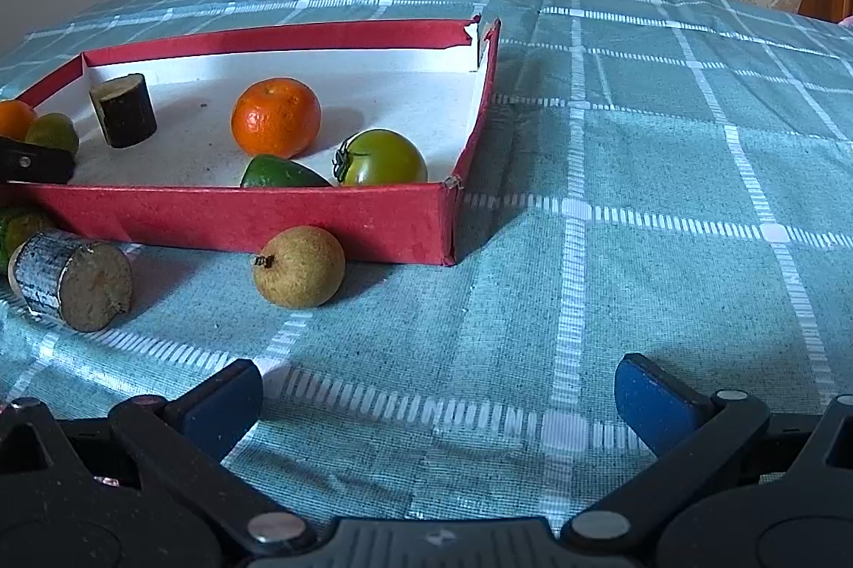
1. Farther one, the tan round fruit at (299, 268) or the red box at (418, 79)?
the red box
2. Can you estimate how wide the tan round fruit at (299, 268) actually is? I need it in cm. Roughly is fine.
around 3 centimetres
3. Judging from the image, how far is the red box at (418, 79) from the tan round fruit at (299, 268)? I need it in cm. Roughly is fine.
around 19 centimetres
